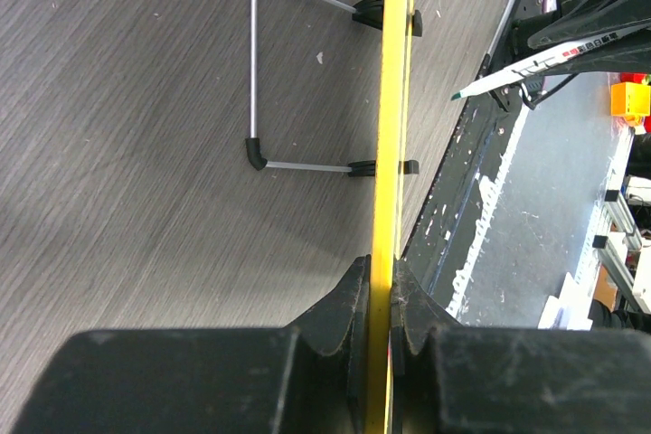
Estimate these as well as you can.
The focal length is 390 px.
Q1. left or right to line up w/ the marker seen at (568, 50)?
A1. right

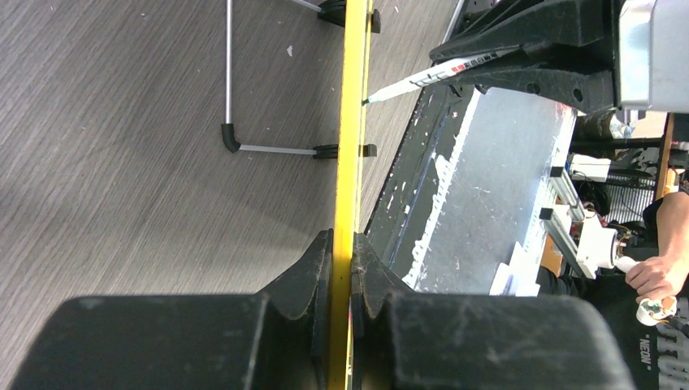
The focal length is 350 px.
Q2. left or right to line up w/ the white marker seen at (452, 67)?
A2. right

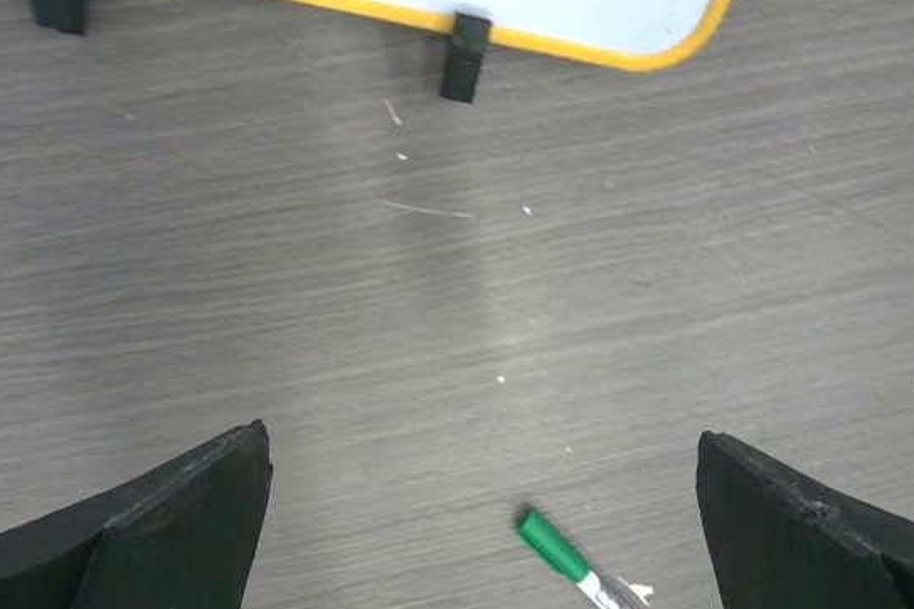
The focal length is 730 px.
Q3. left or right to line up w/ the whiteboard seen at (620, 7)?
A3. right

